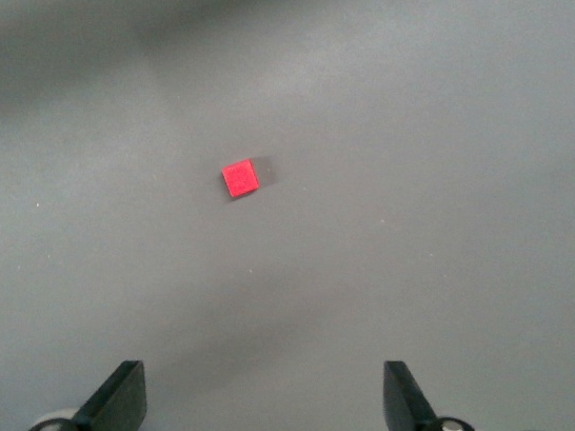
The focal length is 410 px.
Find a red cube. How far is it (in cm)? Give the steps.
Pixel: (241, 180)
Opposite edges: (235, 164), (245, 193)
Size in the image = sqrt((245 - 235)**2 + (193 - 164)**2) = 31 px
Actual size ~ 3.8 cm
Depth = focal length * actual size / size in the image = 410 * 3.8 / 31 = 50.3 cm
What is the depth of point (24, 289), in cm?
54.8
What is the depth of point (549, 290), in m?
0.576
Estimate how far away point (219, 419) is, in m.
0.599
